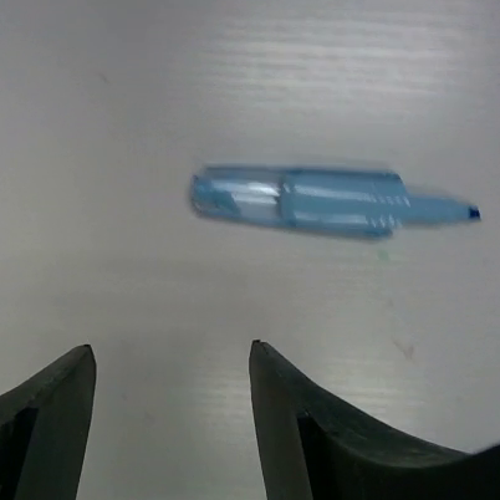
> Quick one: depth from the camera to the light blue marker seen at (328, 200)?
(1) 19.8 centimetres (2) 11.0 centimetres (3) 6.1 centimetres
1
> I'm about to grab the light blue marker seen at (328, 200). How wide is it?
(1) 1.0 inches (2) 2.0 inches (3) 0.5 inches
1
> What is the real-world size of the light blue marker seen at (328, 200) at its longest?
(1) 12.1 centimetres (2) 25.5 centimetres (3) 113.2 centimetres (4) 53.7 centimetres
1
